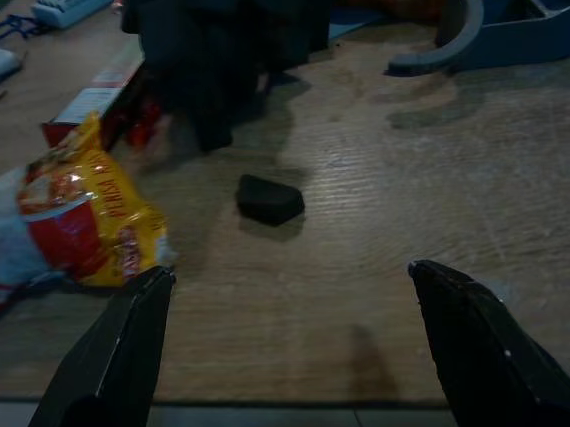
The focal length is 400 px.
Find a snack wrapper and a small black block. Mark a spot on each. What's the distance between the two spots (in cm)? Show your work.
Snack wrapper: at (68, 214), depth ≈ 15.9 cm
Small black block: at (271, 203), depth ≈ 18.0 cm
Difference across the image ≈ 8.1 cm
Depth difference = 18.0 − 15.9 = 2.1 cm
Straight-line distance = √(difference across the image² + depth difference²) = √(8.1² + 2.1²) = 8.4 cm
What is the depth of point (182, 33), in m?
0.170
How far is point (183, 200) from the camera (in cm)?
20.6
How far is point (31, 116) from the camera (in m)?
0.298
